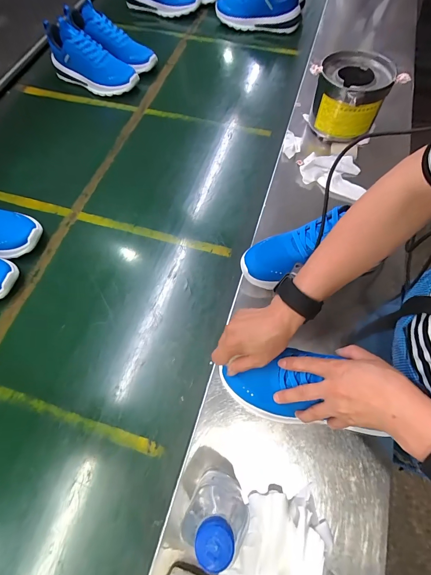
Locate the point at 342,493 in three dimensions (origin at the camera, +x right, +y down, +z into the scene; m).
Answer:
(0.166, 0.269, 0.381)

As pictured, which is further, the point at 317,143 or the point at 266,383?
the point at 317,143

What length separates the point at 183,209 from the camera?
60.0 cm

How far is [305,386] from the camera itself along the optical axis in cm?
33.6

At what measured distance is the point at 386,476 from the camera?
384mm

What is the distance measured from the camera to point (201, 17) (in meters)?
0.90

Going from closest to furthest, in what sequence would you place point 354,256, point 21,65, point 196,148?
point 354,256 < point 196,148 < point 21,65

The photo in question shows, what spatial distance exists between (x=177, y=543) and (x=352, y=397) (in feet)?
0.92

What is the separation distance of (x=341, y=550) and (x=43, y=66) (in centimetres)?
114.8

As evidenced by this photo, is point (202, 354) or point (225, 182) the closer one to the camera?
point (202, 354)

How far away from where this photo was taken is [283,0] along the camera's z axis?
78.8 centimetres

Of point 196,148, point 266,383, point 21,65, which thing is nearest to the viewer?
point 266,383

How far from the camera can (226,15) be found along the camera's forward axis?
2.765ft

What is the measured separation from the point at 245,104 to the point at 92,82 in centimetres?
39.6

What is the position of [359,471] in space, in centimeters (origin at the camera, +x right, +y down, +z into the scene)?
(19.3, 24.7, 38.9)

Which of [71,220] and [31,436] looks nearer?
[31,436]

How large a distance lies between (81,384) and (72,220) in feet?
1.08

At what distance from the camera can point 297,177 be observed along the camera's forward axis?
23.75 inches

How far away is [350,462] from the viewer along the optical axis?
15.53 inches

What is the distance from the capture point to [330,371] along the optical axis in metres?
0.32

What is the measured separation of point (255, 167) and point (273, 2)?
0.53 meters

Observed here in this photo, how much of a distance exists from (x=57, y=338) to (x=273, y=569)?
431 millimetres

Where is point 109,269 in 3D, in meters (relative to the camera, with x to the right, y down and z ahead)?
(-0.198, -0.033, 0.541)
